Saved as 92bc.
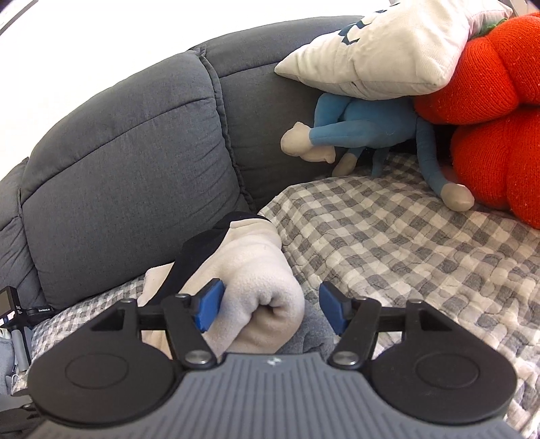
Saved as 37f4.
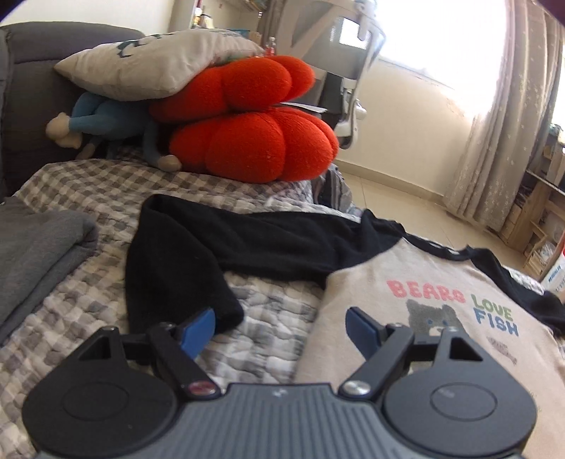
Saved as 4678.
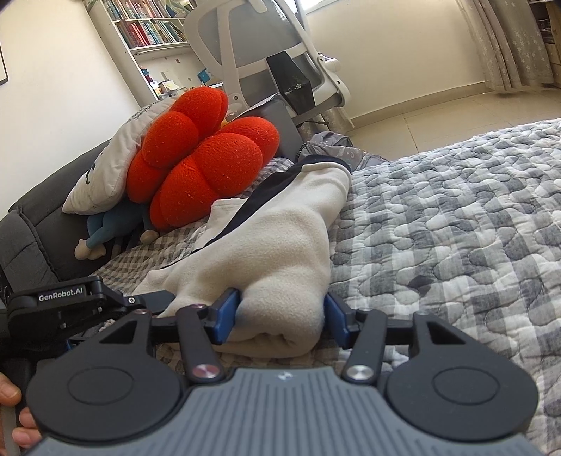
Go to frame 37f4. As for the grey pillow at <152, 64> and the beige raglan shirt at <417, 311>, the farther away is the grey pillow.
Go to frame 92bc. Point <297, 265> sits 285 mm from the camera.
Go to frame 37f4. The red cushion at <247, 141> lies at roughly 395 mm from the camera.
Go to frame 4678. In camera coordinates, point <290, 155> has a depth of 741 mm.
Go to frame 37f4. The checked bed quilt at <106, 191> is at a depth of 347 mm.
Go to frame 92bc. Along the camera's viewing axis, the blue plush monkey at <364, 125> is 340 mm out.
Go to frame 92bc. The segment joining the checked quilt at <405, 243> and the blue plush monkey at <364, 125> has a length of 195 mm.
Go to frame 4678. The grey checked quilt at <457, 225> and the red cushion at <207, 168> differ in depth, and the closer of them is the grey checked quilt.
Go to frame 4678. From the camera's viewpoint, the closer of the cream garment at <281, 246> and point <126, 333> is point <126, 333>.
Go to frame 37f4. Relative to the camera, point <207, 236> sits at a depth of 257 mm.
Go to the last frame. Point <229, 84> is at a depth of 867 mm.
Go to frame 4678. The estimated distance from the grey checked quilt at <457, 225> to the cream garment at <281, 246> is 124 mm.
